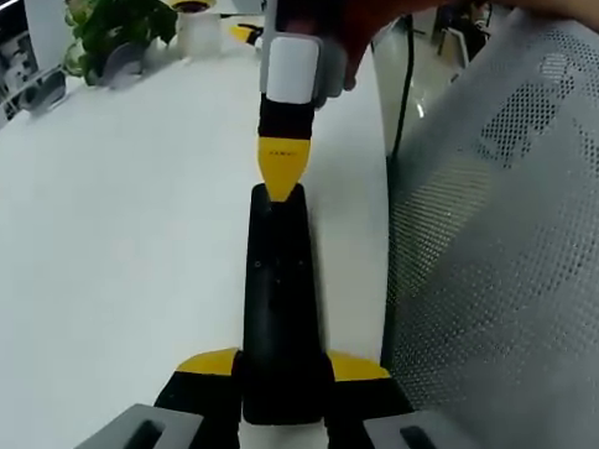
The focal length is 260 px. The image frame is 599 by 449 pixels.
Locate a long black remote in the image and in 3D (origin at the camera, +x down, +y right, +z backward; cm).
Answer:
(279,273), at (2.6, -1.1, -13.5)

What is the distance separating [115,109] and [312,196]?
349 millimetres

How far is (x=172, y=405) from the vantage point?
2.34 inches

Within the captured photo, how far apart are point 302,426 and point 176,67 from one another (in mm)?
577

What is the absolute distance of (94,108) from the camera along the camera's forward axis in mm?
316

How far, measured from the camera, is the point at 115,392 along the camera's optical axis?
9.3cm

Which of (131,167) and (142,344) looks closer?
(142,344)

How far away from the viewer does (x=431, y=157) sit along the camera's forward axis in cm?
17.2

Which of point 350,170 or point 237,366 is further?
point 350,170

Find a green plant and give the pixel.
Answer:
(115, 21)

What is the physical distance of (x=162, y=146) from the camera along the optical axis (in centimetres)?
22.9

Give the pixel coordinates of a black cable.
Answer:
[409, 77]

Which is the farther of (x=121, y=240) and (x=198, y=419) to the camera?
(x=121, y=240)

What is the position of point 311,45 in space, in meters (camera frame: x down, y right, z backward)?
(-0.074, 0.006, -0.090)

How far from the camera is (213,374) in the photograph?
0.081 meters

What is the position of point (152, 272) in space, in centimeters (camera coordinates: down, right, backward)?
(3.1, -9.1, -14.4)

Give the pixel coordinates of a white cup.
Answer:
[201, 24]

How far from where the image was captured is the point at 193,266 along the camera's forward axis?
5.88 inches

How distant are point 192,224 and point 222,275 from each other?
4.7 cm

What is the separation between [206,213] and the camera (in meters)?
0.176

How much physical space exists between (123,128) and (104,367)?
0.283 meters

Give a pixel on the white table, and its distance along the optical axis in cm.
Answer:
[61,264], 13.8 cm
